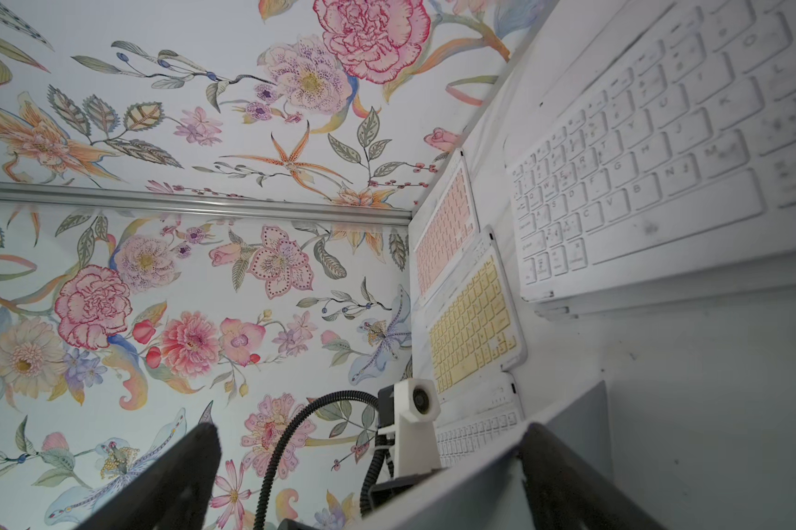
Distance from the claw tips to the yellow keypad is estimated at 33.6cm.
